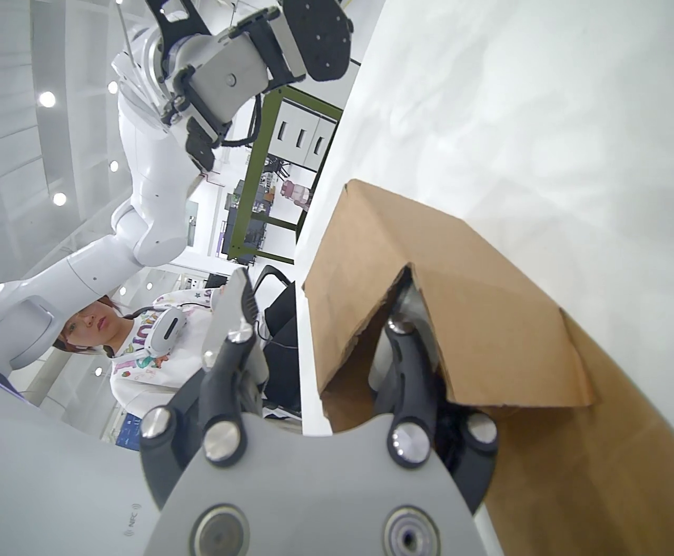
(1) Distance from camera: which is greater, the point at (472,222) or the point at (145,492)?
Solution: point at (145,492)
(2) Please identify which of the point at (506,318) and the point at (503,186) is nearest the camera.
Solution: point at (506,318)
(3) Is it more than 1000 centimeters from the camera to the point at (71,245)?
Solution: no
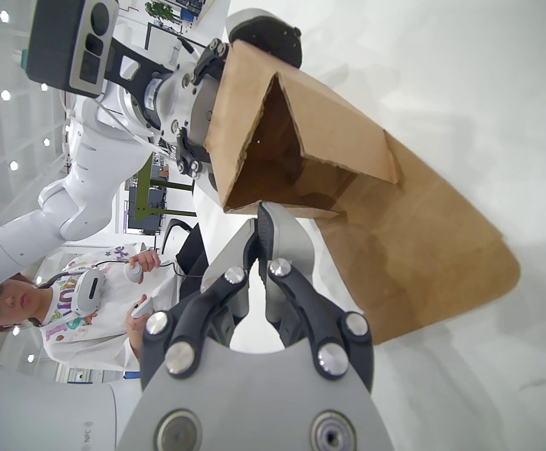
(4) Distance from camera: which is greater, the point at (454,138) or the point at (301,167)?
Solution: point at (301,167)
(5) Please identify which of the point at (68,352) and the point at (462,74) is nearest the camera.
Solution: point at (462,74)
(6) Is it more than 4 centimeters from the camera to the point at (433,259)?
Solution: yes
